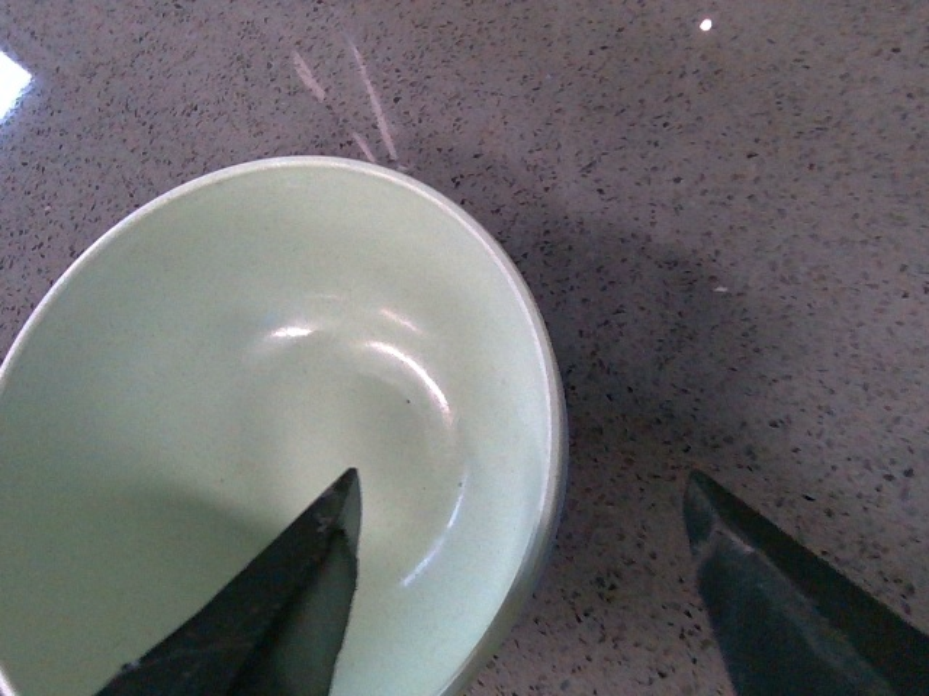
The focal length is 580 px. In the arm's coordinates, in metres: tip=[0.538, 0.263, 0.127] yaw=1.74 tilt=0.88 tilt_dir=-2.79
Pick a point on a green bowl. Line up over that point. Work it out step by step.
Green bowl: at (298, 319)
Going straight down, the gripper lands at: (544, 515)
Offset right in the picture ≈ -0.077 m
Offset up in the picture ≈ 0.061 m
Picture right, in the arm's axes = (cos(yaw), sin(yaw)) = (cos(1.74), sin(1.74)) = (-0.168, 0.986)
Picture up, in the arm's axes = (-sin(yaw), cos(yaw)) = (-0.986, -0.168)
Move = offset right × picture right + offset up × picture up = -0.077 × (-0.168, 0.986) + 0.061 × (-0.986, -0.168) = (-0.047, -0.086) m
Goal = tip + move = (0.538, 0.263) + (-0.047, -0.086) = (0.491, 0.177) m
Length of the move = √((-0.047)² + (-0.086)²) = 0.098 m
Lined up before moving (within 0.02 m)? 0.098 ≥ 0.02, so no
